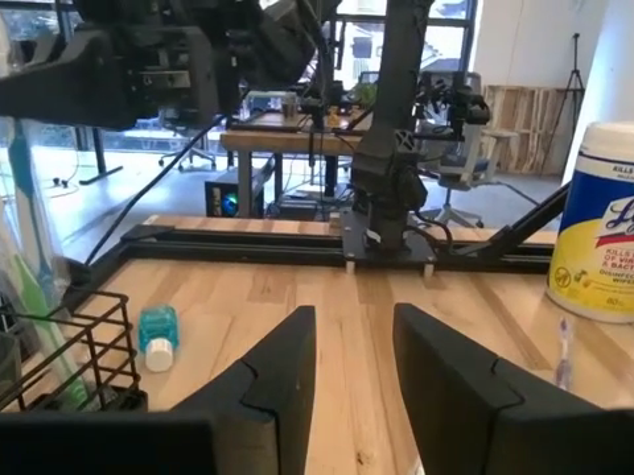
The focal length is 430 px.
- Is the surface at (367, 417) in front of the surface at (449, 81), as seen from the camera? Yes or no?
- Yes
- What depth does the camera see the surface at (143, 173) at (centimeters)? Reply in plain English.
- Close to 450.9 cm.
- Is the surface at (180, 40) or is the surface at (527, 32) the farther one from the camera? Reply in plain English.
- The surface at (527, 32) is more distant.
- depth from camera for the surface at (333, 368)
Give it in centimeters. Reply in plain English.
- 38.9 cm from the camera.
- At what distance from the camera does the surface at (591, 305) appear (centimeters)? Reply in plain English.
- 47.4 cm.
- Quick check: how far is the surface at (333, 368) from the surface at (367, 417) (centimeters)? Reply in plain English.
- They're about 6.6 cm apart.
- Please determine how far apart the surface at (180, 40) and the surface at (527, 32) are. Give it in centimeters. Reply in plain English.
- Straight line: 514.8 cm.
